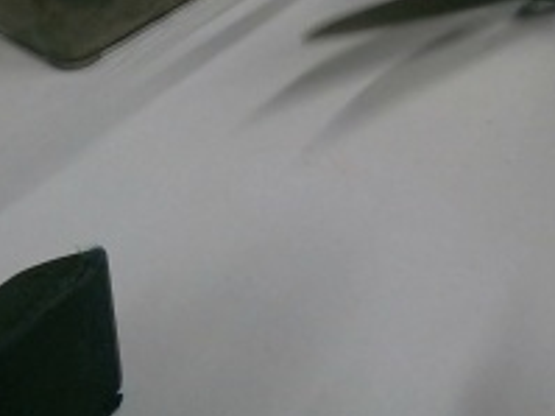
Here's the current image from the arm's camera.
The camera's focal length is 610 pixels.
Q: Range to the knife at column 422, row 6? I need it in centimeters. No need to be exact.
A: Around 27 cm.
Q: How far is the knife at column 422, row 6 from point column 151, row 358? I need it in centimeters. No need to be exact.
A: About 20 cm.
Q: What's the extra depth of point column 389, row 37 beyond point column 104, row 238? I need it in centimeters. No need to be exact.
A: About 7 cm.
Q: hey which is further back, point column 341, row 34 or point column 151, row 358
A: Point column 341, row 34 is further away.
